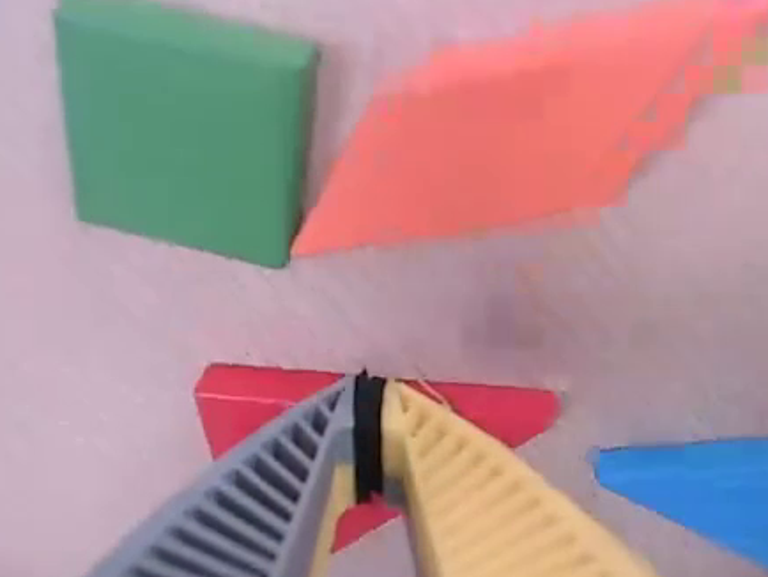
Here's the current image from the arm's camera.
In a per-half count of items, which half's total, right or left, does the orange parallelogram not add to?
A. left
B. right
A
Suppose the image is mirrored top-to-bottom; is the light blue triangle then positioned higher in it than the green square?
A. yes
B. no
A
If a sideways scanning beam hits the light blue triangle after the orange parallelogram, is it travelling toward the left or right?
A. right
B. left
A
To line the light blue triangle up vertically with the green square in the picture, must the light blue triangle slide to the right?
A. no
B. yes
A
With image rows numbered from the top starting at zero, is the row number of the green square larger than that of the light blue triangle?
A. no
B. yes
A
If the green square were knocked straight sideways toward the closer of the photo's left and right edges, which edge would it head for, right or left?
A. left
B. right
A
